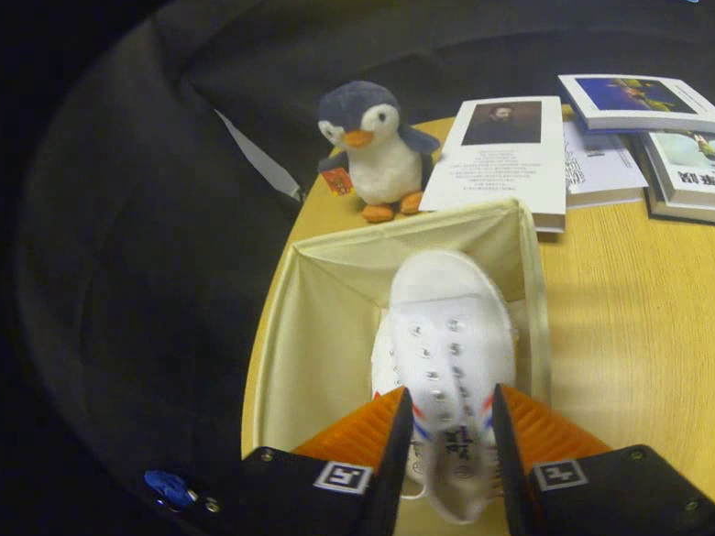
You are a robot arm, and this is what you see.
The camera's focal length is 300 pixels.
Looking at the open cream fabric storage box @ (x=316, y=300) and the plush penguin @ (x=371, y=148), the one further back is the plush penguin.
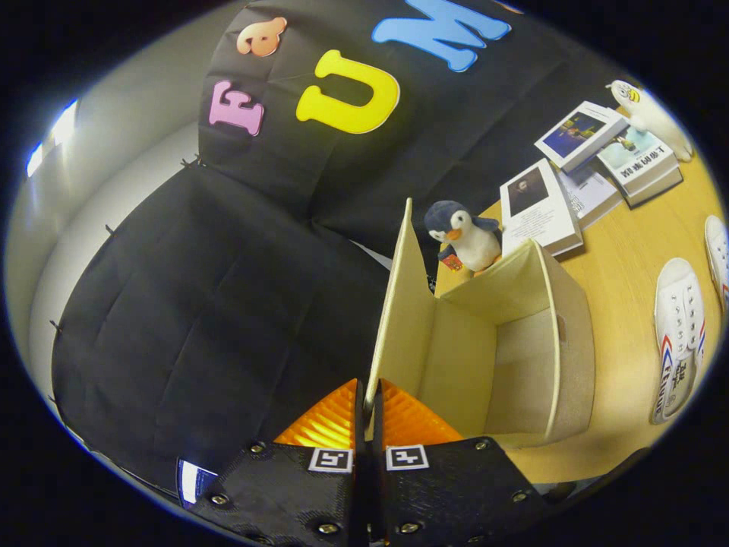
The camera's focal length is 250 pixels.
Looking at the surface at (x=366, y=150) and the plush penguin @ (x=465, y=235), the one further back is the surface at (x=366, y=150).
